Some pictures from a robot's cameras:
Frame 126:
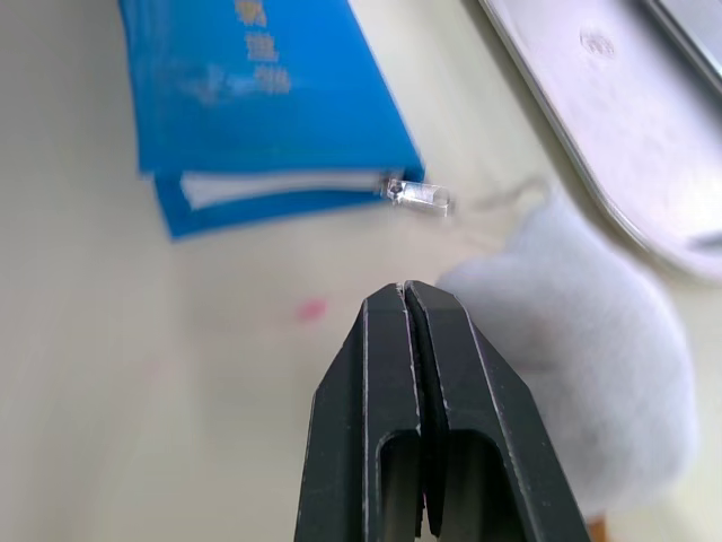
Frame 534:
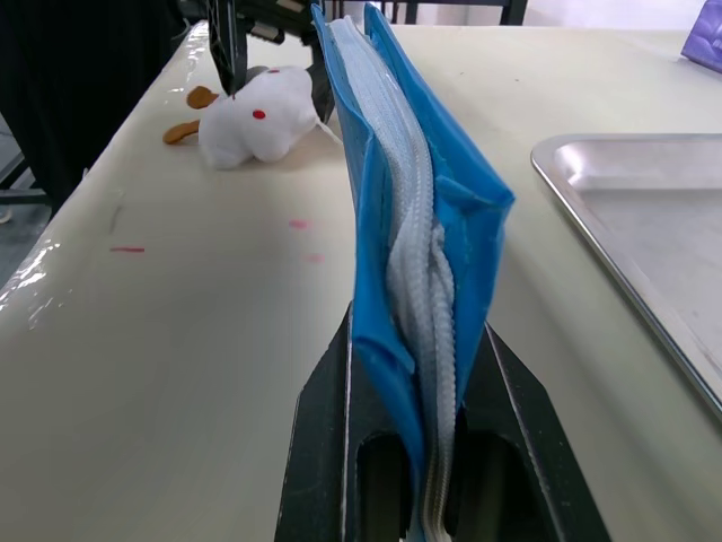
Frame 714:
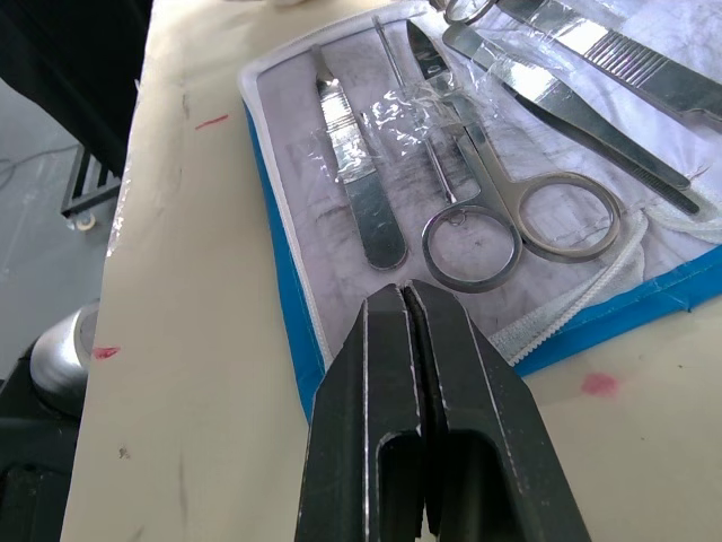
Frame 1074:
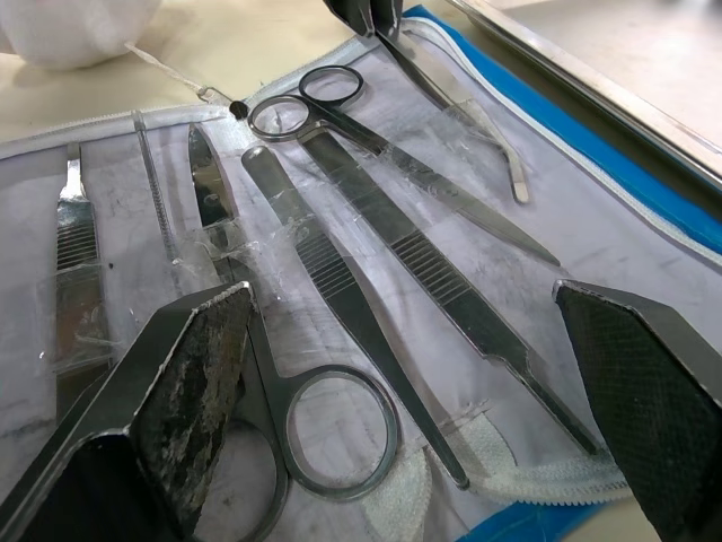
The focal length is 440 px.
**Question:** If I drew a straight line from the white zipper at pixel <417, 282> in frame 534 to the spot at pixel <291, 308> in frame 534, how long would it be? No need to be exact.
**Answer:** 5 inches

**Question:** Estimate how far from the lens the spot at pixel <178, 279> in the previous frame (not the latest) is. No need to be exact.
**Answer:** 6 inches

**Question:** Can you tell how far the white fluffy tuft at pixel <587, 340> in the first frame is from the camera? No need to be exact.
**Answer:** 3 inches

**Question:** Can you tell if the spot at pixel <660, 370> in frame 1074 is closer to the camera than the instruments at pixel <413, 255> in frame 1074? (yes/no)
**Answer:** Yes

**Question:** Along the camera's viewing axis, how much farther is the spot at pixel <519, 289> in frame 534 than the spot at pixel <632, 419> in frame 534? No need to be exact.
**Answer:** 2 inches

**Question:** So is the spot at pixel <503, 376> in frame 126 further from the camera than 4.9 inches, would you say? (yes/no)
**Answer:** No

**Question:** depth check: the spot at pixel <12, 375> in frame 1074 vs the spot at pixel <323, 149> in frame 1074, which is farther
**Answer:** The spot at pixel <323, 149> in frame 1074

